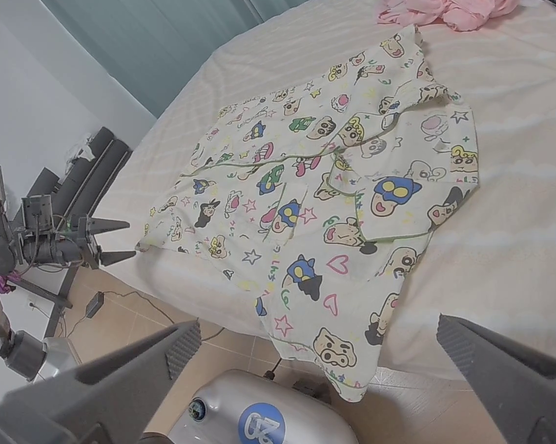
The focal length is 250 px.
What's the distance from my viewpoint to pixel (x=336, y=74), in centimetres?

Pixel (x=336, y=74) sits about 43.0 centimetres away.

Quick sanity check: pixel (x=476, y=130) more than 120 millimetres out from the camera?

Yes.

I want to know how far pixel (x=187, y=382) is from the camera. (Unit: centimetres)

Roughly 86.2 centimetres.

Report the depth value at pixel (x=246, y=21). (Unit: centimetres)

Around 141.0 centimetres.

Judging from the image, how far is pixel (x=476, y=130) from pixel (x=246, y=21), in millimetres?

That's roughly 1775 millimetres.

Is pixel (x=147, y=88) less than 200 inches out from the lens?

Yes.

